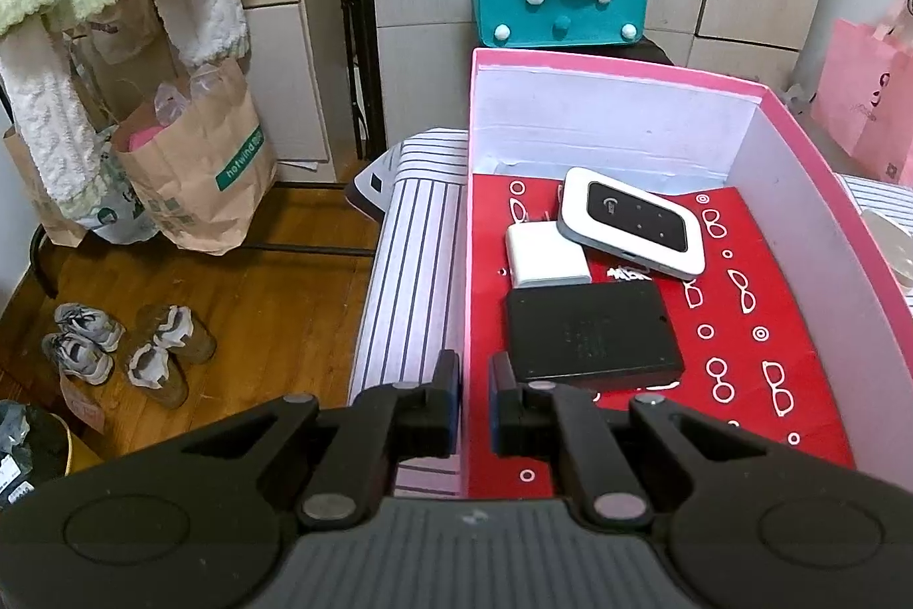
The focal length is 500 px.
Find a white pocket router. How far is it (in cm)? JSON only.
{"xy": [633, 222], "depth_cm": 29.9}
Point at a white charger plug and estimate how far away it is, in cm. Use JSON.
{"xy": [545, 255], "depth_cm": 28.2}
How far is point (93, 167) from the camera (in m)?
0.638
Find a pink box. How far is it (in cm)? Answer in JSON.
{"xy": [849, 250], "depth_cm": 21.3}
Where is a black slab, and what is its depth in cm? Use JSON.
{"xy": [590, 336], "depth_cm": 25.2}
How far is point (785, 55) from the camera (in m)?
1.032
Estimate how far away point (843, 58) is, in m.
0.790
